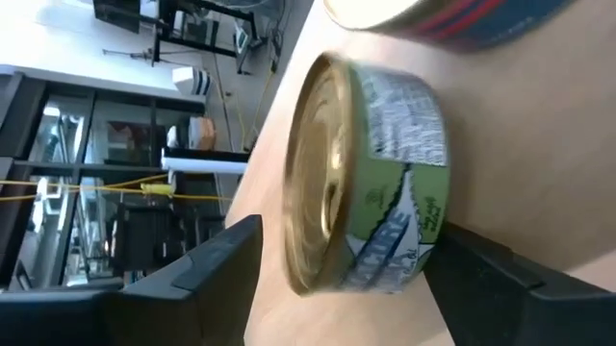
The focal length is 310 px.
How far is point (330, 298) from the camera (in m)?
0.173
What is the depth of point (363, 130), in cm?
8.3
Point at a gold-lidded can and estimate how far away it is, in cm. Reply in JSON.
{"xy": [364, 215], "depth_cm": 8.3}
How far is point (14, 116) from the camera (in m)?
3.299
